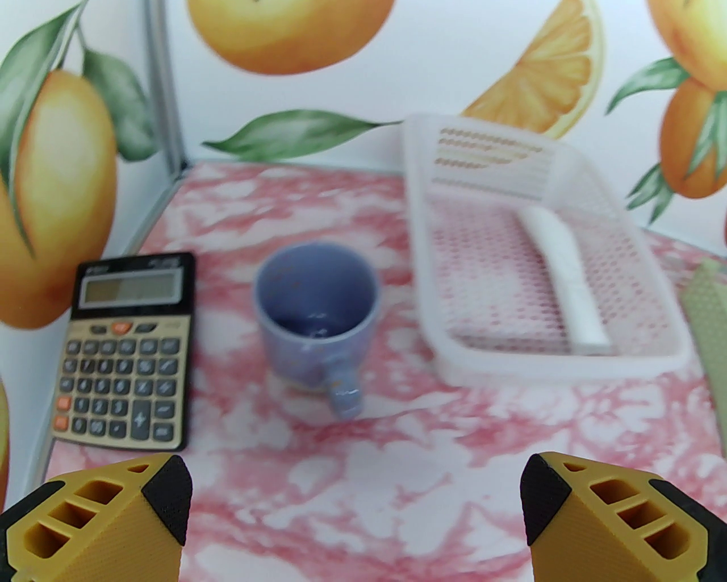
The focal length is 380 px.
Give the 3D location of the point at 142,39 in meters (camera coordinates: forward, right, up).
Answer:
(0.366, -0.287, 0.344)

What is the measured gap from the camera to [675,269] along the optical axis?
459 millimetres

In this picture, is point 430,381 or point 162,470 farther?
point 430,381

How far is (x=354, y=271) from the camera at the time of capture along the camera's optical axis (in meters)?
0.289

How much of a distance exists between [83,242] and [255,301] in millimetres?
299

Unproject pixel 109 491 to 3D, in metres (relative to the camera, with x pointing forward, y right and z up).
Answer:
(0.070, -0.061, -0.049)

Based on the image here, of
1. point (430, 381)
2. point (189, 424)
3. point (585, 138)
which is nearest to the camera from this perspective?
point (189, 424)

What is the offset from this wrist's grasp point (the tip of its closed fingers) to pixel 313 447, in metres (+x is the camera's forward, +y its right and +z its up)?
(0.189, -0.026, -0.074)

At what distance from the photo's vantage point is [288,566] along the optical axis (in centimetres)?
21.7

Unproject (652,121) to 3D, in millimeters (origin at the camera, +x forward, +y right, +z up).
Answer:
(396, 462, 265)

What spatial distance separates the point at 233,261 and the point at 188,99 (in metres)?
0.291

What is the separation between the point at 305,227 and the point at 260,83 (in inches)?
8.88

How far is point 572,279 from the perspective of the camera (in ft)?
1.168

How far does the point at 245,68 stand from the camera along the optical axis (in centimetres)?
44.0

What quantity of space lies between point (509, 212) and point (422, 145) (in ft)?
0.480

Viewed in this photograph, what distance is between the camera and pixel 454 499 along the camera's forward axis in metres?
0.257

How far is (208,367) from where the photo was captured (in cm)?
31.6

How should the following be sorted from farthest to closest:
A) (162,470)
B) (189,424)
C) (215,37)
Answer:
(215,37) → (189,424) → (162,470)

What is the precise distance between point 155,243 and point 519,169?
0.474m

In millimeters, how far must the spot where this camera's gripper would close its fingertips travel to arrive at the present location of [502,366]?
164

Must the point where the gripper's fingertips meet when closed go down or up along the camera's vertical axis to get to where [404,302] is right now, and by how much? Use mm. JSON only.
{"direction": "up", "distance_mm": 36}

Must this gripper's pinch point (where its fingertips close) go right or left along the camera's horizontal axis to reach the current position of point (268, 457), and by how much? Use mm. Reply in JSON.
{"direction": "left", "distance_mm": 60}

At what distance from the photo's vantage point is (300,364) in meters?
0.255

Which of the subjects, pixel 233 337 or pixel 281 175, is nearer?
pixel 233 337

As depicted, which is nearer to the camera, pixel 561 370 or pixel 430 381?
pixel 561 370

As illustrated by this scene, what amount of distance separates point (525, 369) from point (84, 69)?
513 mm

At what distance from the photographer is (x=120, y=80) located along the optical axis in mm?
360
